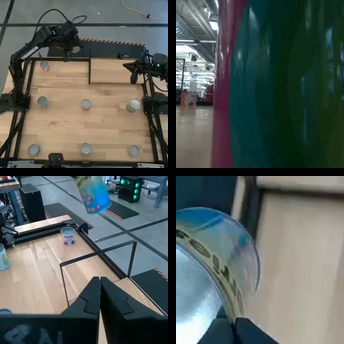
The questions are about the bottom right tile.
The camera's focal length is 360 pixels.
The range from the camera to the point at <256, 239> is 44.6 centimetres.
Along the camera's viewing axis, the point at <325, 195> is 41.9 centimetres out.
The image puts the point at <282, 184> at a depth of 39.9 centimetres.
From the point at <256, 239> to the point at <282, 184> it is 7.9 centimetres.
The point at <290, 295> is at a depth of 43.0 centimetres.
